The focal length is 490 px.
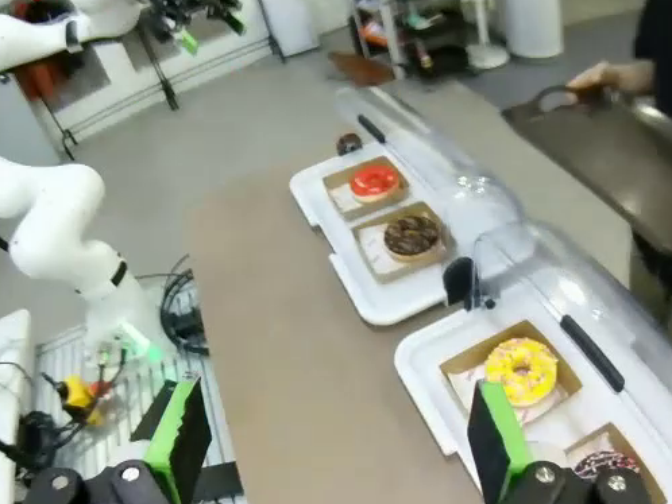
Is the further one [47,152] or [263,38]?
[263,38]

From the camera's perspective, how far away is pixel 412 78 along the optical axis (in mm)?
3240

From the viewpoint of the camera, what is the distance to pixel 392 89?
317.3 centimetres

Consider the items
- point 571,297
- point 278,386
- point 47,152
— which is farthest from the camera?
point 47,152

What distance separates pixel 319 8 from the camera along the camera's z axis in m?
4.094

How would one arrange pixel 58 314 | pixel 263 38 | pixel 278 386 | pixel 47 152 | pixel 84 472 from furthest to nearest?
pixel 263 38 → pixel 47 152 → pixel 58 314 → pixel 84 472 → pixel 278 386

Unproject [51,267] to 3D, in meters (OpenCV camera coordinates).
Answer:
(-0.502, 0.025, 0.767)

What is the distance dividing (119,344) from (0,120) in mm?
3450

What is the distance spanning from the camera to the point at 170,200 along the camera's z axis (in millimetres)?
2815

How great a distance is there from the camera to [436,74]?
10.207 feet

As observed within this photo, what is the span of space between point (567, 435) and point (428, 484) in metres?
0.181

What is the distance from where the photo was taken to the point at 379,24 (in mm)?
3419

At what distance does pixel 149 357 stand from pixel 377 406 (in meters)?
0.559

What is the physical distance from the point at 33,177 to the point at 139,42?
143.33 inches

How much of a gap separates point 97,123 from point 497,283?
4.275 meters

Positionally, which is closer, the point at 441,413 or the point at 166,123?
the point at 441,413

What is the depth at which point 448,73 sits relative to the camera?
10.311ft

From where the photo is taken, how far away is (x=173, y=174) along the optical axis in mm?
3038

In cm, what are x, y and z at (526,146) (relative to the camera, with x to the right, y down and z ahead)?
(100.9, -55.9, 241.5)

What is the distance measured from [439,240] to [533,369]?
290 millimetres

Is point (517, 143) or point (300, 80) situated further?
point (300, 80)

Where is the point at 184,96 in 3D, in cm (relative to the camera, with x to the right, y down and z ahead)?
(-132.5, -138.1, 402.9)

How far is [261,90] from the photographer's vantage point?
3.639 m
